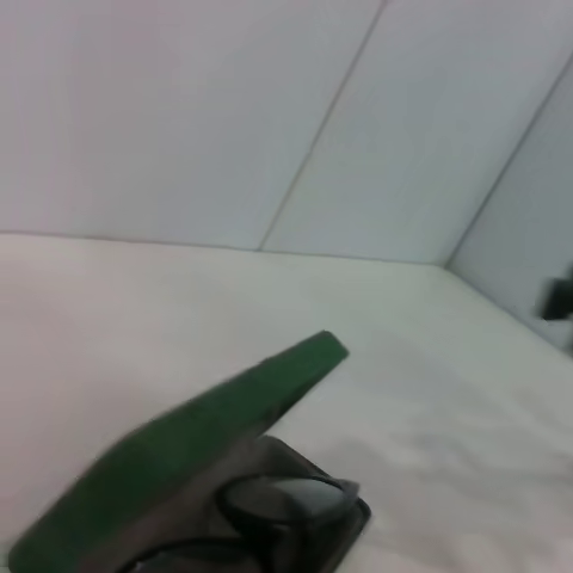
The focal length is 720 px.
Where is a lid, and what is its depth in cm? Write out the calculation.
Position in the image: (160, 454)
Opposite edges: (150, 422), (190, 475)
Size in pixels = √((190 − 150)² + (475 − 422)²) = 66 px
Physical size ≈ 1.8 cm
Distance from the camera = focal length × physical size ÷ size in pixels = 720 × 1.8 ÷ 66 = 19.6 cm
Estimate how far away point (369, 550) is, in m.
0.342
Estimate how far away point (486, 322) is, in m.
0.812
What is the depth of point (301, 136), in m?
0.565
